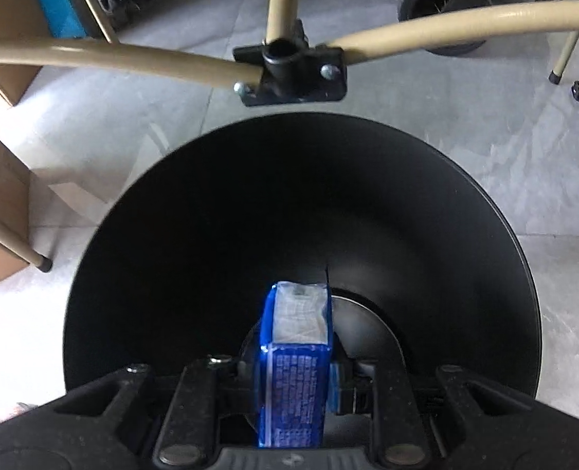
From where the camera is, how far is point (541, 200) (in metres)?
0.449

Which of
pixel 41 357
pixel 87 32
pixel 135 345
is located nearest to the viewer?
pixel 135 345

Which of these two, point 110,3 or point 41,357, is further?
point 110,3

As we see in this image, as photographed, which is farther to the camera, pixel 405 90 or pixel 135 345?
pixel 405 90

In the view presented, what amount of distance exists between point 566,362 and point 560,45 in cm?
65.8

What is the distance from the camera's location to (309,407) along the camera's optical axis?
106 mm

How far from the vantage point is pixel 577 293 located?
15.24 inches

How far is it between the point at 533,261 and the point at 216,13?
76.6cm

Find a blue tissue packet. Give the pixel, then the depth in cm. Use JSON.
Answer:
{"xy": [296, 365], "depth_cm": 10.4}

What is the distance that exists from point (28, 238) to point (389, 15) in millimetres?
784

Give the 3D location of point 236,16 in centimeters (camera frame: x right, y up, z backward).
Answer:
(-11.4, 46.6, -71.1)

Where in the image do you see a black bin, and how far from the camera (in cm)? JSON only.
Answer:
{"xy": [191, 242], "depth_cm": 23.4}

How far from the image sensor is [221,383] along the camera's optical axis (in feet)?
0.294

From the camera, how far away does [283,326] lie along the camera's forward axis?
11.2cm

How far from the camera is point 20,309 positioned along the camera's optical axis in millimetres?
477

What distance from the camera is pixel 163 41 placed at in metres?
0.707

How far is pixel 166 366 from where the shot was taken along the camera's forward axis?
0.731 ft

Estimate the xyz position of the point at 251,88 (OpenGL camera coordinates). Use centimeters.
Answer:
(-1.7, 6.5, -15.9)

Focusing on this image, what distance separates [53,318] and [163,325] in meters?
0.358
